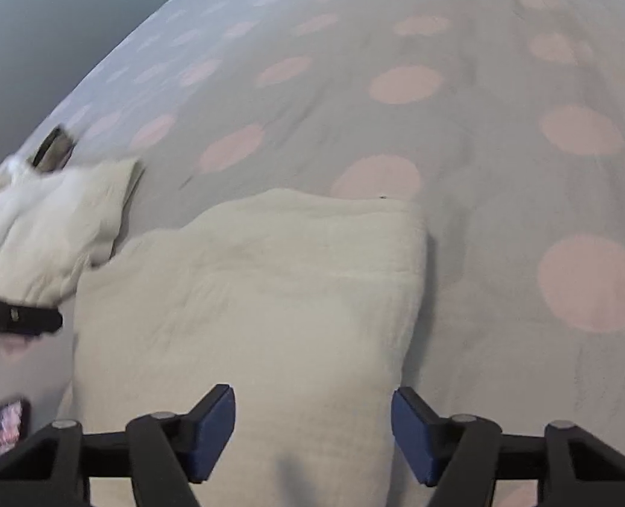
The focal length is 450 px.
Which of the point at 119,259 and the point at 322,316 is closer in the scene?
the point at 322,316

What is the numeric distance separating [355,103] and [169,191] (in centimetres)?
21.1

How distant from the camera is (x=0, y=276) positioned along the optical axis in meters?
0.449

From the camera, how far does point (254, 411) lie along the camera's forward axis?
0.680 ft

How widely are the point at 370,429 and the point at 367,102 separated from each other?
1.107 ft

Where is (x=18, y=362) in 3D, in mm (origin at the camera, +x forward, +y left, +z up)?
(383, 303, -105)

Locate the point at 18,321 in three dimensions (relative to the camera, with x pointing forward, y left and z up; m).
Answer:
(0.241, 0.187, -0.039)

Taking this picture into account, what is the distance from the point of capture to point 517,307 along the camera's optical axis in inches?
9.68

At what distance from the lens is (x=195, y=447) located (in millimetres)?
94

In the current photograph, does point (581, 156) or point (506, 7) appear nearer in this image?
point (581, 156)

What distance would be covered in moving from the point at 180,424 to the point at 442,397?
0.558 ft

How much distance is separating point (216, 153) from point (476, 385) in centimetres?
35.3

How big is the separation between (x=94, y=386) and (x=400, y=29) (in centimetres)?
52.5

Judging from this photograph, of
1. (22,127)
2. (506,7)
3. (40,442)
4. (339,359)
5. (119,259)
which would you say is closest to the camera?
(40,442)

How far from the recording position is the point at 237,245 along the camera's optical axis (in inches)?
11.62

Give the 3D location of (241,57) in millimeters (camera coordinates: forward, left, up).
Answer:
(632, 107, 297)

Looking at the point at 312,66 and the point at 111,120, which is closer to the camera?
the point at 312,66

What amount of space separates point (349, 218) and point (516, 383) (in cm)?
14.0

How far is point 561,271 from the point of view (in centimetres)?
24.8

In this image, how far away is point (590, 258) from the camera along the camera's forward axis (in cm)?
24.6

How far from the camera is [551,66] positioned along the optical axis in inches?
15.07

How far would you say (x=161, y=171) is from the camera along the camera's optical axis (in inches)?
19.13

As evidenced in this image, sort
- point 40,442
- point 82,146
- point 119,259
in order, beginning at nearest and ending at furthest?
point 40,442 < point 119,259 < point 82,146
